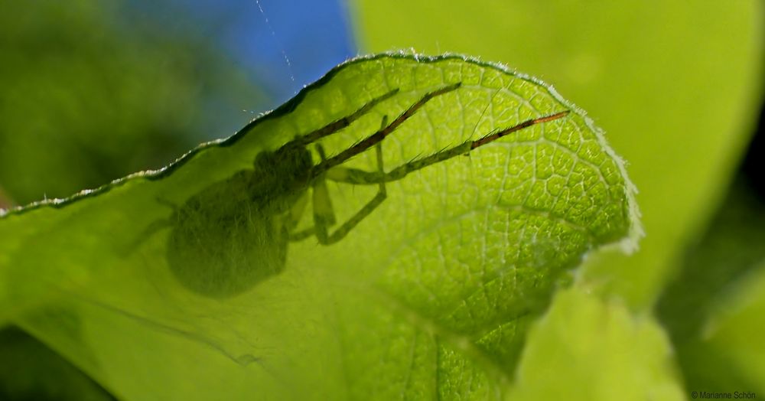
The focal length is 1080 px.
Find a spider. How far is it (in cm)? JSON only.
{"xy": [277, 202], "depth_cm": 5.0}
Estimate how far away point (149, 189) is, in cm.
4.3
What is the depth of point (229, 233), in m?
0.049
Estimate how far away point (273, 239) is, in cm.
5.0
